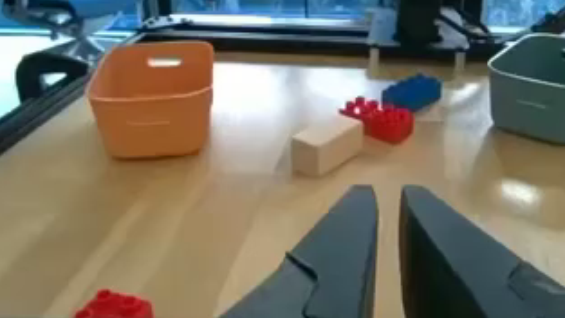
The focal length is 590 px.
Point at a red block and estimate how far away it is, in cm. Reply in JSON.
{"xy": [114, 306], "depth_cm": 30.9}
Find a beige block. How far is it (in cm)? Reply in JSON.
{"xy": [325, 143], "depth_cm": 47.5}
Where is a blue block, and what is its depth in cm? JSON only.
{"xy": [414, 93], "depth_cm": 60.7}
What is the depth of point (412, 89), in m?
0.611
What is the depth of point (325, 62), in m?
0.746
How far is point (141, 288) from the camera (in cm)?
35.0
